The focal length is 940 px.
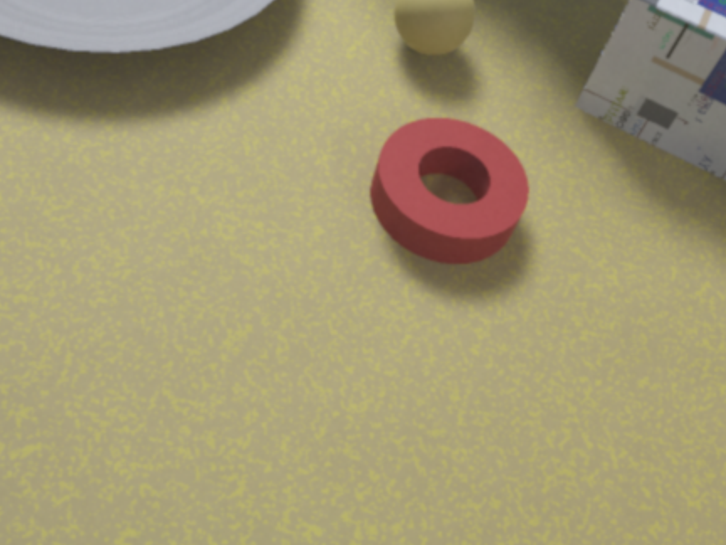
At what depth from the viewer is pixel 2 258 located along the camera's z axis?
35.6cm

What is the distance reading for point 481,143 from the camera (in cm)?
41.0

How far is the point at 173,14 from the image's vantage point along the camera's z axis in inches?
17.13

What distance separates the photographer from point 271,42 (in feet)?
1.47
